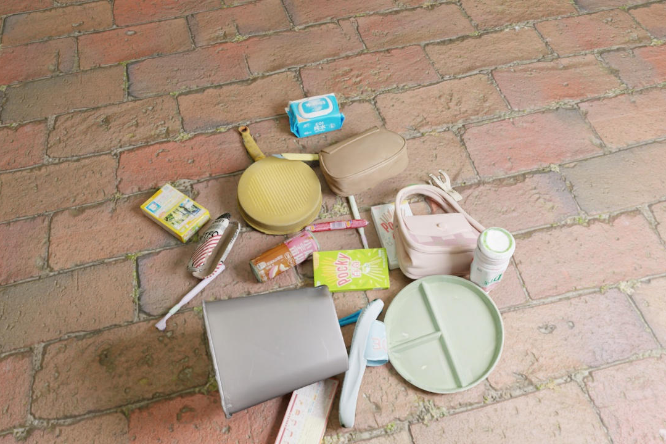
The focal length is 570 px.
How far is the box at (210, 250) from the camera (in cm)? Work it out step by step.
Opposite edges: (230, 214), (196, 278)
Actual size parallel to the image plane ≈ 15.8 cm
Size in pixels = sqrt((230 - 196)^2 + (278 - 214)^2) = 72 px
Distance = focal length * actual size / size in pixels = 570 * 15.8 / 72 = 125.1 cm
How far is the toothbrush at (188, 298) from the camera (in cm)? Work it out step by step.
Opposite edges: (157, 329), (223, 263)
Actual size parallel to the image plane ≈ 19.4 cm
Size in pixels = sqrt((223 - 157)^2 + (329 - 263)^2) = 93 px
Distance = focal length * actual size / size in pixels = 570 * 19.4 / 93 = 118.9 cm
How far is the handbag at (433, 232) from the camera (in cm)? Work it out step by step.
Opposite edges: (417, 184), (417, 279)
Actual size parallel to the image plane ≈ 20.3 cm
Size in pixels = 279 - 184 = 95 px
Distance = focal length * actual size / size in pixels = 570 * 20.3 / 95 = 121.8 cm
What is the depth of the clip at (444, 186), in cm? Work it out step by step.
Opposite edges: (428, 174), (462, 198)
Actual size parallel to the image plane ≈ 9.5 cm
Size in pixels = sqrt((462 - 428)^2 + (198 - 174)^2) = 42 px
Distance = focal length * actual size / size in pixels = 570 * 9.5 / 42 = 128.9 cm
